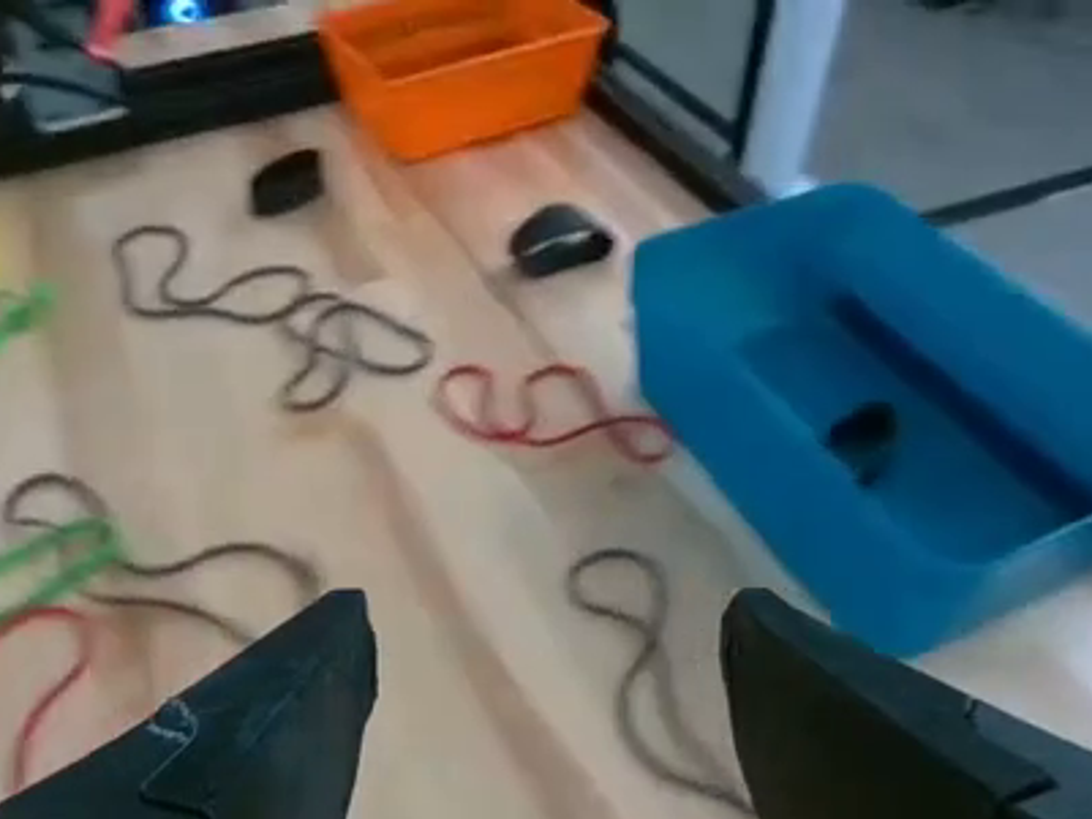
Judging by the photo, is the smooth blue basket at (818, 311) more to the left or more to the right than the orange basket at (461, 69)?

Right

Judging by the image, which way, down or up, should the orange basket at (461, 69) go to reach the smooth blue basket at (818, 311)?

Down

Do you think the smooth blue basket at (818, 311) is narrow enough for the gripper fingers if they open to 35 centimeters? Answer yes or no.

Yes

